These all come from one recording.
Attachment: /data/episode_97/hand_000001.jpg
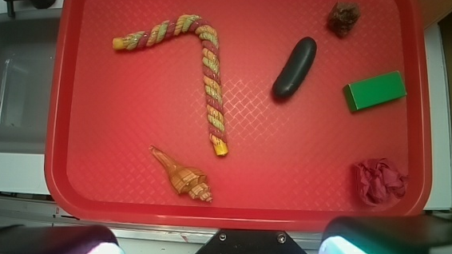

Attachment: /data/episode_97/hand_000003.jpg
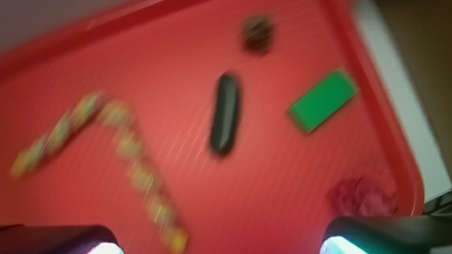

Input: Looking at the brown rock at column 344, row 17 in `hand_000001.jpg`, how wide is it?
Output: I'd put it at 3.0 cm.
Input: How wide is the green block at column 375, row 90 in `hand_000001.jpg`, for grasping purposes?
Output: I'd say 3.0 cm.
